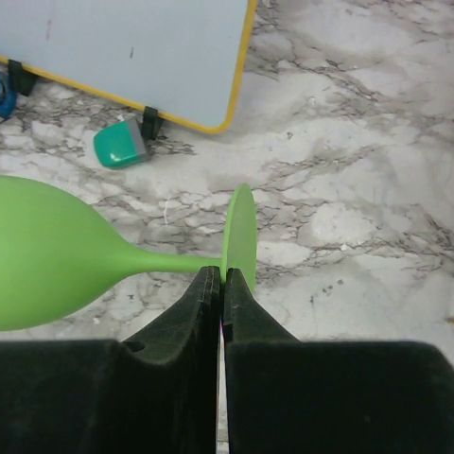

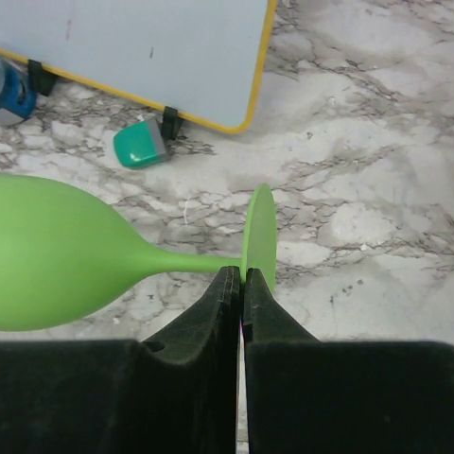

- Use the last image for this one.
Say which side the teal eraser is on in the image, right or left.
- Left.
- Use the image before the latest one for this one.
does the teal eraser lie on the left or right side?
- Left.
